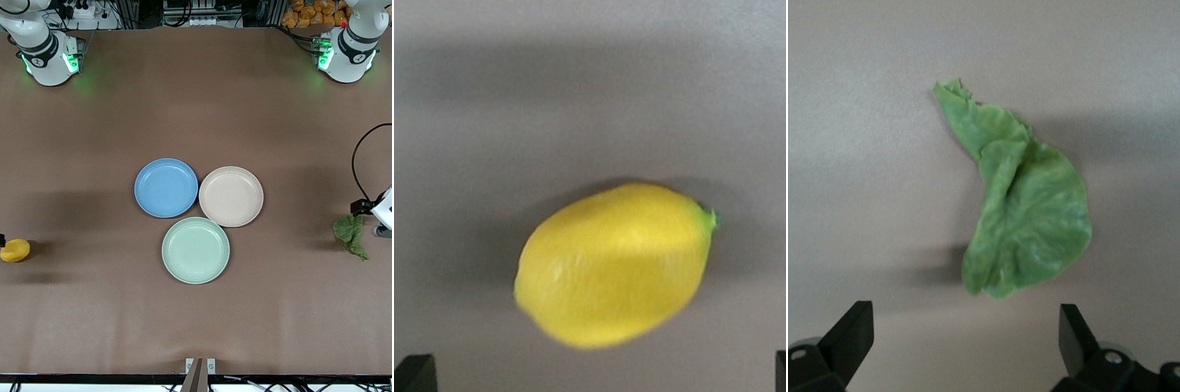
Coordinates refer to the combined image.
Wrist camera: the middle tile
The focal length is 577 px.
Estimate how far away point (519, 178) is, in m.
0.280
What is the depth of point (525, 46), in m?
0.267
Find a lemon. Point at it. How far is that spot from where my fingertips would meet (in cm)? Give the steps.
Where the fingertips would meet: at (608, 359), depth ≈ 16.4 cm
Lemon: at (614, 263), depth ≈ 23.5 cm
Ahead = object depth − fingertip depth = 23.5 − 16.4 = 7.1 cm
Right of the fingertips ≈ -0.2 cm
Down from the fingertips ≈ -1.4 cm
Straight-line distance = √(ahead² + right² + down²) = √(7.1² + (-0.2)² + (-1.4)²) = 7.2 cm
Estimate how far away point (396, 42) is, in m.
0.270
